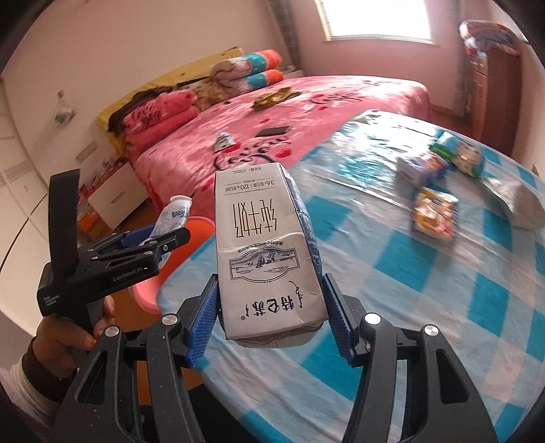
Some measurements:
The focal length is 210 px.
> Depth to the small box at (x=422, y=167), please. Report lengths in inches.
8.7 in
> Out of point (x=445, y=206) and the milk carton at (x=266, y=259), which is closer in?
the milk carton at (x=266, y=259)
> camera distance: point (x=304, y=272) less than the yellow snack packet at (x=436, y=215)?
yes
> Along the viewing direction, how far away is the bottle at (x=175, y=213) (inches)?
8.8 in
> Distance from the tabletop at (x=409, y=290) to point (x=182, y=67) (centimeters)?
260.7 cm
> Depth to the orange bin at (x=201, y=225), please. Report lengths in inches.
17.2 in
